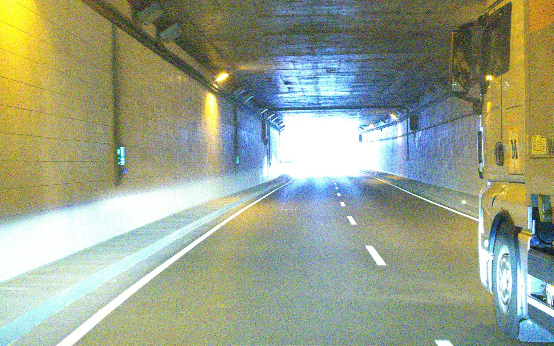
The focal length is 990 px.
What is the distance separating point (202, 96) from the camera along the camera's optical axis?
2885 centimetres

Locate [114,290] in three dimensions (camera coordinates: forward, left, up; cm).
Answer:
(1125, 183, -137)

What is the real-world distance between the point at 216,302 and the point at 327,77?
28.7 meters

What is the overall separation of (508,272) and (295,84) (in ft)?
109

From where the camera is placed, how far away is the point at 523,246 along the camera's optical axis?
26.4 ft

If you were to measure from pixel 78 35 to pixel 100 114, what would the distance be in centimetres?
171

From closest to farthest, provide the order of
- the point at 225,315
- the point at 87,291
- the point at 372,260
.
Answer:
1. the point at 225,315
2. the point at 87,291
3. the point at 372,260

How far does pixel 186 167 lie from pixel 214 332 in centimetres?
1643

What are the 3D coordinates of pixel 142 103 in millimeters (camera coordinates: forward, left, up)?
(18977, 2543, 1250)

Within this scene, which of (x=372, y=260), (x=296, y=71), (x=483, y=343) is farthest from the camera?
(x=296, y=71)

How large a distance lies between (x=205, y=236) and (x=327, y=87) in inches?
1012

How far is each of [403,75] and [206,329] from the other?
1191 inches

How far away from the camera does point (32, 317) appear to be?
8.45 meters

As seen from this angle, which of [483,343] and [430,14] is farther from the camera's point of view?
[430,14]

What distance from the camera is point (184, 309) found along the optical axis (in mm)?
9918

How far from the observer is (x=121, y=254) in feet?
46.0

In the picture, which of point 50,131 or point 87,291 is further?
point 50,131

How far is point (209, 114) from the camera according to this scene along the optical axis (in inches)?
1190

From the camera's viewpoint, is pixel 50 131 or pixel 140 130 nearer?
pixel 50 131

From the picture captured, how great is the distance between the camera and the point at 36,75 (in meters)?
11.7

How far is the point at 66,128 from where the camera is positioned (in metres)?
13.0

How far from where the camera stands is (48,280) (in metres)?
10.8

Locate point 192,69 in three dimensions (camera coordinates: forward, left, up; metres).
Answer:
(25.71, 2.16, 2.60)
